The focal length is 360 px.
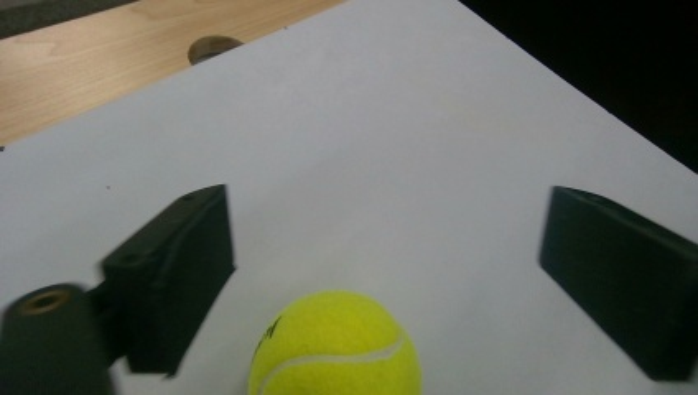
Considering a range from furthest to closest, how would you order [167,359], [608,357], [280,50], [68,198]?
[280,50] → [608,357] → [68,198] → [167,359]

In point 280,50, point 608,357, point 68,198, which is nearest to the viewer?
point 68,198

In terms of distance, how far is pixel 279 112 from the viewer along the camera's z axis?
0.793 ft

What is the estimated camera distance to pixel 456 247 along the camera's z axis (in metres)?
0.23

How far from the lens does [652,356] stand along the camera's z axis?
0.219ft

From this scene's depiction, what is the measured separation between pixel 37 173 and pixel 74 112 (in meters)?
0.05

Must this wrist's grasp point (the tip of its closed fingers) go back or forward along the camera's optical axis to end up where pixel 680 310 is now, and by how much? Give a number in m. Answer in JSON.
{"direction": "back", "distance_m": 0.049}

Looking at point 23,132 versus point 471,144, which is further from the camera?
point 471,144

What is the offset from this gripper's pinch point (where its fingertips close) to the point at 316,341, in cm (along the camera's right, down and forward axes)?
(-2.1, 4.6, 0.8)

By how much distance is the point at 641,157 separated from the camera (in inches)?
12.45

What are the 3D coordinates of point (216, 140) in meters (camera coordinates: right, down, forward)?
(-0.082, -0.035, 0.219)

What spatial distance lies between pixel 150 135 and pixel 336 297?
0.15m

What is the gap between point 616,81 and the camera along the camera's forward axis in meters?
0.42

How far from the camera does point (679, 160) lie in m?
0.37

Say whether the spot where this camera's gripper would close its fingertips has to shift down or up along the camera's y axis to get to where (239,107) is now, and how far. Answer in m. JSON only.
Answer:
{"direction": "up", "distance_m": 0.061}

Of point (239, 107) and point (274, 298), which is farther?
point (239, 107)

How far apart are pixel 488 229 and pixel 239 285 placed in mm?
161

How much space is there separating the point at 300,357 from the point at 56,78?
23.2 centimetres

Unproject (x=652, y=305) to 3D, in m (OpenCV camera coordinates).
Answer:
(0.057, 0.020, 0.067)

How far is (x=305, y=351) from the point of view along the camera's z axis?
11.9cm

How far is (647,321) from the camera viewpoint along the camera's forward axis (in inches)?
2.65

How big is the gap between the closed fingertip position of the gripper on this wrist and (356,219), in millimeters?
106

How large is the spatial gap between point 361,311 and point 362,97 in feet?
0.59

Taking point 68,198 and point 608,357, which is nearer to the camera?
point 68,198

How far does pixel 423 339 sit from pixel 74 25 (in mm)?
303

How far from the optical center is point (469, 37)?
13.42 inches

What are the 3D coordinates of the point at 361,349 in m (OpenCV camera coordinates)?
(0.004, 0.051, 0.119)
